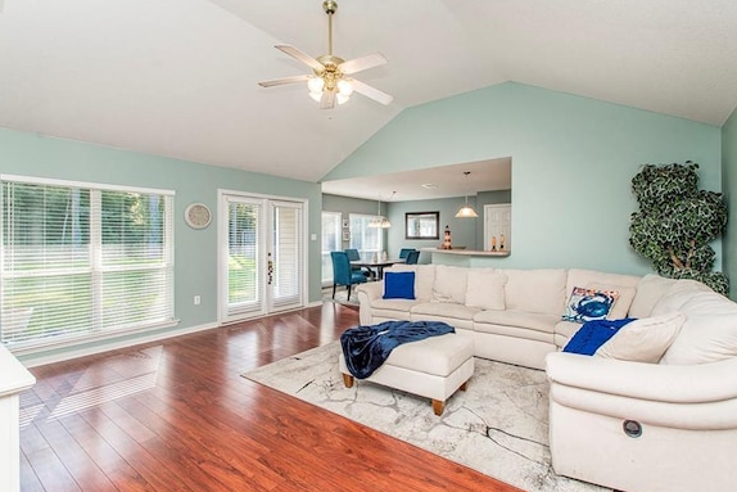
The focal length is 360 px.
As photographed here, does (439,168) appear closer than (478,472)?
No

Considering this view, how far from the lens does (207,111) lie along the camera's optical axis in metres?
4.16

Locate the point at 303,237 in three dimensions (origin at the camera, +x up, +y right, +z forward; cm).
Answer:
(17, -120, 668)

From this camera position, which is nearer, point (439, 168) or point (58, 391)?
point (58, 391)

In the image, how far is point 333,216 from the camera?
945cm

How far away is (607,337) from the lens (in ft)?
6.93

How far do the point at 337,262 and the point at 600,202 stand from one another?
5.02 m

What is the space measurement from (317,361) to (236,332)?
72.6 inches

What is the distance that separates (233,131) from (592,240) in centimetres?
463

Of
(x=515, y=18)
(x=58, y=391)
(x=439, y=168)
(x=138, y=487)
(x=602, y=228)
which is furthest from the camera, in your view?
(x=439, y=168)

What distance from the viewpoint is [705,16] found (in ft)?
6.06

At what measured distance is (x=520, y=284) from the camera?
13.3ft

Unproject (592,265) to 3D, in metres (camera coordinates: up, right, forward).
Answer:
(-0.22, 2.61, 4.07)

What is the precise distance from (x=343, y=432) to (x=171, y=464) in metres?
1.04

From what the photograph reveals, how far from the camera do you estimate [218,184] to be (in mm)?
5392

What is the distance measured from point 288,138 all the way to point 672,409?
4963 mm

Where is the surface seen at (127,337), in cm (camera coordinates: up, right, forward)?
(-113, -298, 453)

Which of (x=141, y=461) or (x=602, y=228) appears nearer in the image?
(x=141, y=461)

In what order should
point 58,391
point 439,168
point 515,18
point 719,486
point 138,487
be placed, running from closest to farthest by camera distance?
point 719,486 < point 138,487 < point 515,18 < point 58,391 < point 439,168

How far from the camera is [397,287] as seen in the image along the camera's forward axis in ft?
15.6

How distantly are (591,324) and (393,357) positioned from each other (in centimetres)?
146

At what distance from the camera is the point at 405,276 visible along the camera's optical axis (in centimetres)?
480

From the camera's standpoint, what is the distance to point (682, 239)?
3.17 metres
